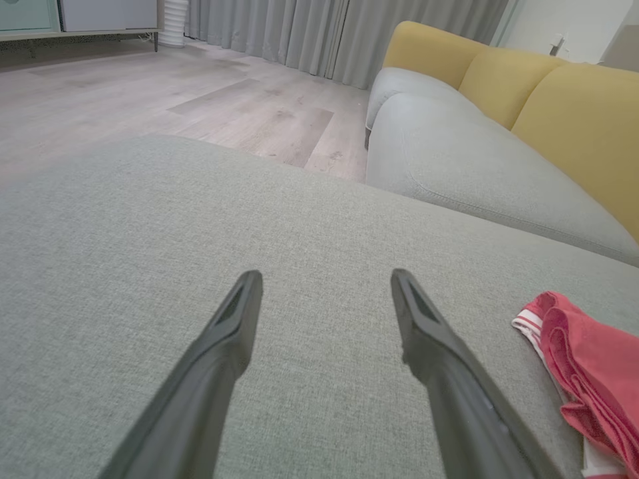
[INFO] point (327, 33) depth (from camera): 3.3 metres.
[INFO] viewer distance to point (291, 156): 1.5 metres.
[INFO] point (409, 167) z-depth: 0.7 metres.
[INFO] point (239, 54) camera depth: 3.4 metres.
[INFO] estimated depth of point (587, 159): 1.0 metres.
[INFO] sensor-to-point (206, 49) distance: 3.2 metres.
[INFO] distance from point (271, 269) to point (206, 49): 3.6 metres.
